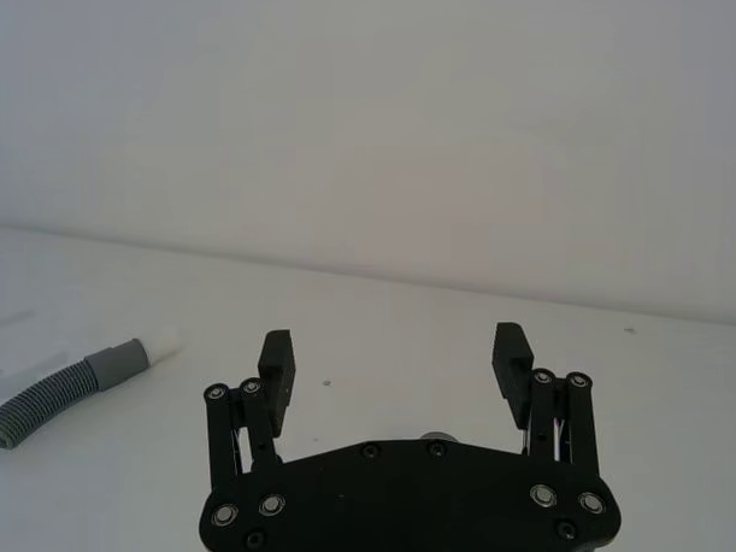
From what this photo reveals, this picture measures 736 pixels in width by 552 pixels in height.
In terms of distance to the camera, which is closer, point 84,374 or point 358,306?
point 84,374

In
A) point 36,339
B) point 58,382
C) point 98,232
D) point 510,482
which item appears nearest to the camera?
point 510,482

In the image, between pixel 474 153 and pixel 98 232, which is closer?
pixel 474 153

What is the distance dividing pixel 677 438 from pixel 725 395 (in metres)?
0.077

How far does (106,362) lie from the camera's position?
0.342 m

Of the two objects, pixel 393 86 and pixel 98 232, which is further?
pixel 98 232

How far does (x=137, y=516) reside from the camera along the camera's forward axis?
0.878 ft

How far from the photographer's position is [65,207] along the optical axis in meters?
0.557

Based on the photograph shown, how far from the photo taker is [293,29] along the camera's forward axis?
40.3 cm

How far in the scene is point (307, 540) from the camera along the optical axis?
0.322 feet

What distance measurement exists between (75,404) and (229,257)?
0.236 meters

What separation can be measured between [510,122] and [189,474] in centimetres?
35.9

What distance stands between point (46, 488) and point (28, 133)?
0.404 meters

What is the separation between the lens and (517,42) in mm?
371

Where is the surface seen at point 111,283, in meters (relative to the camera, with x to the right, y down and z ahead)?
(-0.257, 0.008, 0.476)

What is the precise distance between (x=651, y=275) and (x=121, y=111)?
545mm

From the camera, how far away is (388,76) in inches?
15.90

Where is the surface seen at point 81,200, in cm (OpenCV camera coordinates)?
(-33.0, -8.7, 54.7)

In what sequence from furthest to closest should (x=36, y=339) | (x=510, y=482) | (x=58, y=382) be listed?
(x=36, y=339), (x=58, y=382), (x=510, y=482)

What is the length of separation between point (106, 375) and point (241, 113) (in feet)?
0.858

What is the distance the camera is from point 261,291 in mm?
474

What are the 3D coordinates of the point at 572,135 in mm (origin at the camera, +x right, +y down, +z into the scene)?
(172, -118, 392)

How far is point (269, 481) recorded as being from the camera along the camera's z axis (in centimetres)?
11.3
